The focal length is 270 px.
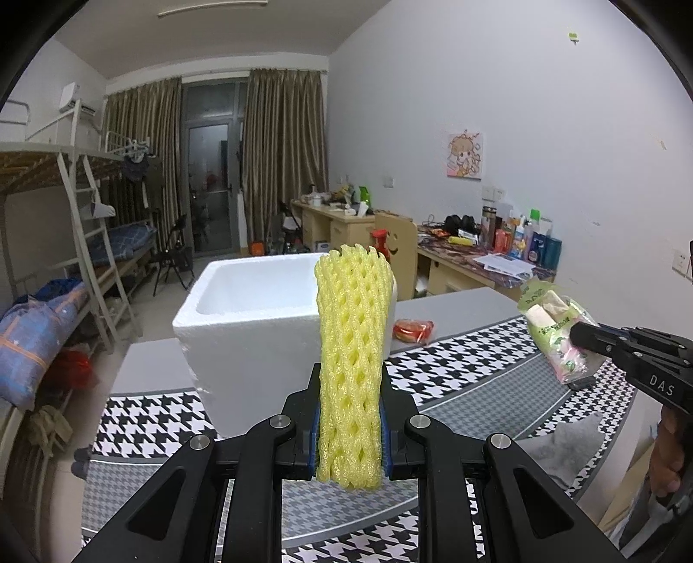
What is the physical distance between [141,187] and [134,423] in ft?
11.323

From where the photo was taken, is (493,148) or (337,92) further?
(337,92)

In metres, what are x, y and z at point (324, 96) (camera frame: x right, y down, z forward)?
(-0.346, -2.942, 2.992)

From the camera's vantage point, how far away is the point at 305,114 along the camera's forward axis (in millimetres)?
3003

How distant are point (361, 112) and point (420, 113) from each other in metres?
1.046

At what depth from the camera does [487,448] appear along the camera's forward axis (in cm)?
6.2

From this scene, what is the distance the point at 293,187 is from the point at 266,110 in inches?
47.22

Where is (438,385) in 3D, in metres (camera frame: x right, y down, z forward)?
(0.132, 0.122, 0.362)

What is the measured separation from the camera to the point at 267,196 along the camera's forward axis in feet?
10.763

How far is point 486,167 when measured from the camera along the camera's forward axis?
4.083 feet

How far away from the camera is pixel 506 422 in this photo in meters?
0.285

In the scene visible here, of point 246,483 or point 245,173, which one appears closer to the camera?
point 246,483

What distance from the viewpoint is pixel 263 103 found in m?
2.703

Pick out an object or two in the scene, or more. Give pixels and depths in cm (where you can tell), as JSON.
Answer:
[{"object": "grey sock", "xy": [563, 446]}, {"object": "yellow foam net", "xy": [352, 364]}, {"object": "white foam box", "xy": [243, 338], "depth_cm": 20.8}]

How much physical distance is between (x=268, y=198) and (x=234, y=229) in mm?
667

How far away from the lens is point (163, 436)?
241 mm

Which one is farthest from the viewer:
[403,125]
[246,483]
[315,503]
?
[403,125]

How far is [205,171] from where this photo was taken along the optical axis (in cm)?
296.4
